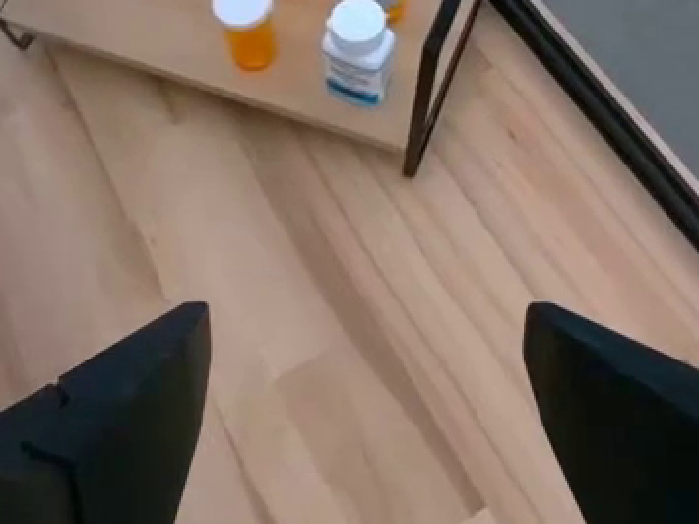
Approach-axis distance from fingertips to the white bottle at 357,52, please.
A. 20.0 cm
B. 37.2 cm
B. 37.2 cm
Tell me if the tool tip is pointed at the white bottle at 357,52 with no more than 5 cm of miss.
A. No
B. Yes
B. Yes
